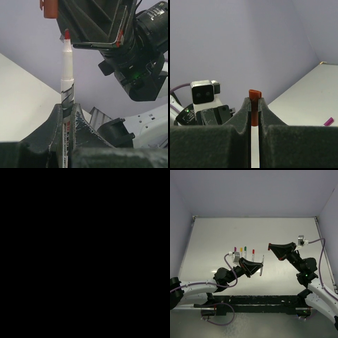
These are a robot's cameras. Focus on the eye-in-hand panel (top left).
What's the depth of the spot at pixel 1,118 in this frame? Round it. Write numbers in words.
eighteen inches
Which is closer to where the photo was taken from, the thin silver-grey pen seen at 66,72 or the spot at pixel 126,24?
the thin silver-grey pen seen at 66,72
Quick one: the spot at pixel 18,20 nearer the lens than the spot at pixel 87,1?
nope
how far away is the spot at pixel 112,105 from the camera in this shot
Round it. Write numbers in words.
thirty inches
